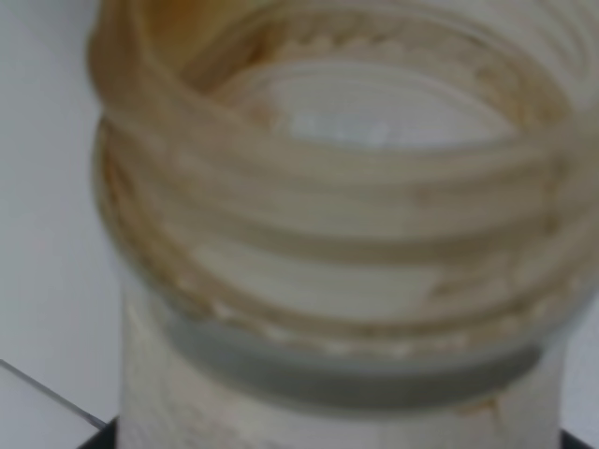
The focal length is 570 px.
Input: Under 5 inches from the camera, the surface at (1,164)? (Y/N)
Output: N
